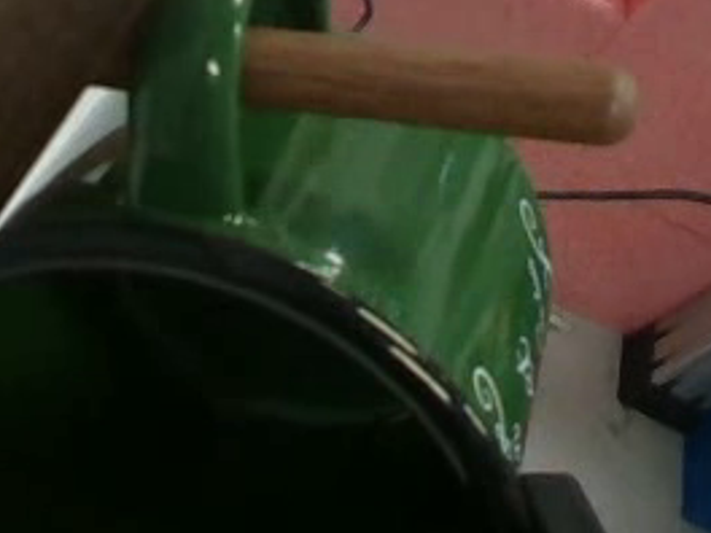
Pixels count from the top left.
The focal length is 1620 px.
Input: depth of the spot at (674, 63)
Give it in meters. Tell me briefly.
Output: 1.17 m or so.
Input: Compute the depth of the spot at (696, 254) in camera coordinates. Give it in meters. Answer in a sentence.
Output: I'd estimate 1.33 m.
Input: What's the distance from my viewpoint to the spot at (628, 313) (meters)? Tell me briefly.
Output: Depth: 1.41 m.
